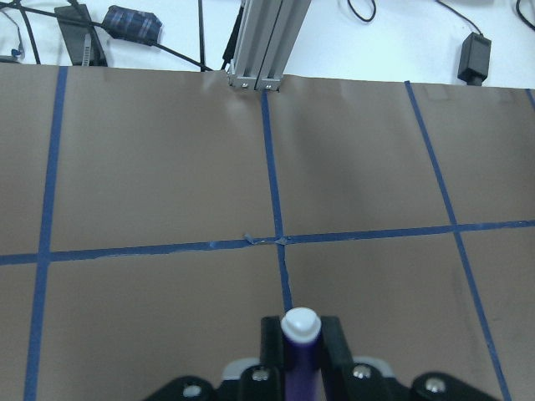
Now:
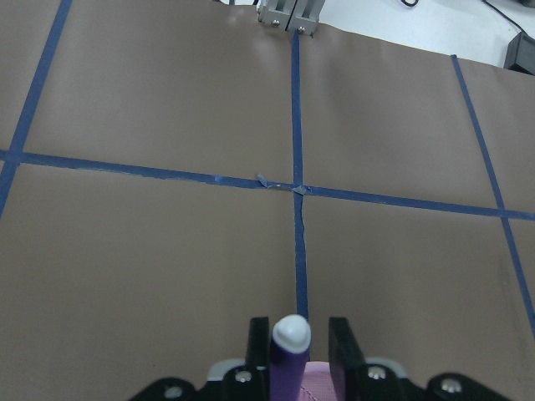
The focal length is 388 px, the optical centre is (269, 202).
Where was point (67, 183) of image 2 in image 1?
[91, 272]
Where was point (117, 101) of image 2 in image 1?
[118, 189]
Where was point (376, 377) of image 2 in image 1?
on the gripper
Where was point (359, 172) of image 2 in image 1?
[329, 215]
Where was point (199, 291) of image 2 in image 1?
[210, 344]
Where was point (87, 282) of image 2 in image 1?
[122, 353]
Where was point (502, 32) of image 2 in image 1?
[456, 32]
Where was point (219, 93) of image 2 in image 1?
[203, 163]
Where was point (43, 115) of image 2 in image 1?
[60, 215]
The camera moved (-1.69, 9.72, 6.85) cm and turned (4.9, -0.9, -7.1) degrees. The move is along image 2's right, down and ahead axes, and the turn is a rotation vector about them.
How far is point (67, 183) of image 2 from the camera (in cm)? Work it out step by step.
Same point in image 1: (91, 272)
Lens distortion: small
With the camera's turn undone = (91, 272) rotated by (-4.9, 0.9, 7.1) degrees = (86, 284)
Parallax in y = 284 - 183 = 101 px
Pixels from centre = 284 - 202 = 82 px
Depth = (focal length × move down - pixels from centre × move ahead) / parallax = (388 × 9.72 - 82 × 6.85) / 101 = (3771.36 - 561.7) / 101 = 3209.66 / 101 = 31.8 cm
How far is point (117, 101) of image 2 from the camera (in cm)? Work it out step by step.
Same point in image 1: (118, 189)
Lens distortion: small
With the camera's turn undone = (118, 189) rotated by (-4.9, 0.9, 7.1) degrees = (126, 204)
Parallax in y = 204 - 101 = 103 px
Pixels from centre = 204 - 202 = 2 px
Depth = (focal length × move down - pixels from centre × move ahead) / parallax = (388 × 9.72 - 2 × 6.85) / 103 = (3771.36 - 13.7) / 103 = 3757.66 / 103 = 36.5 cm
